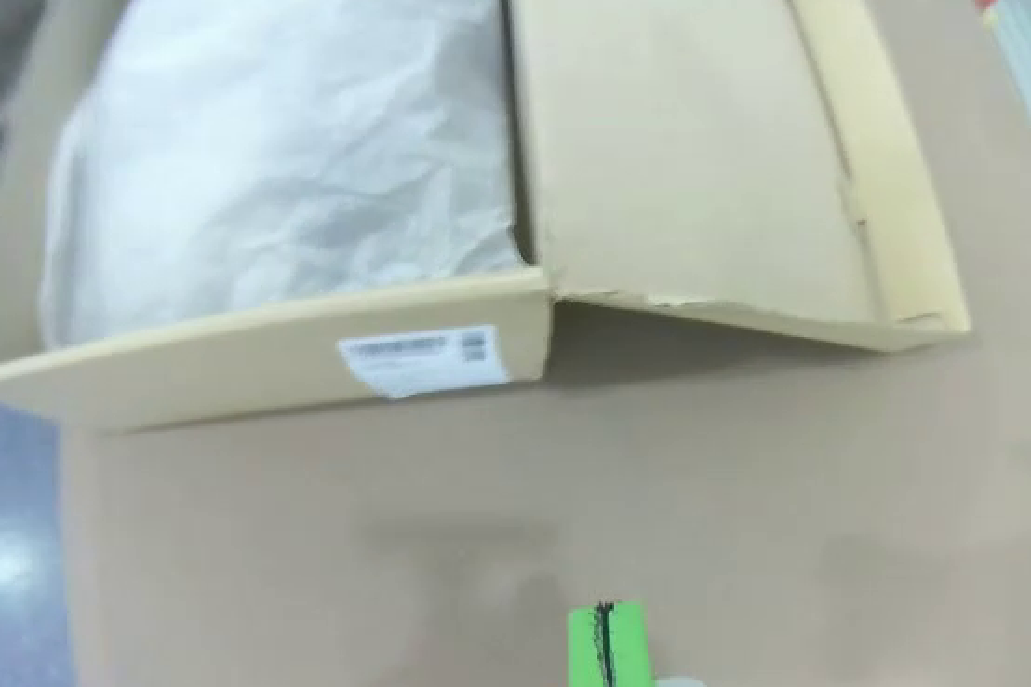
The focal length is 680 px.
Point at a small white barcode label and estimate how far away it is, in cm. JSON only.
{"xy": [419, 362], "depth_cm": 22.9}
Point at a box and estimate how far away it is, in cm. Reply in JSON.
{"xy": [726, 166], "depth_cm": 24.1}
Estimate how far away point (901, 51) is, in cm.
34.8
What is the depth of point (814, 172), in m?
0.33
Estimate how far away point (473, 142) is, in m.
0.25
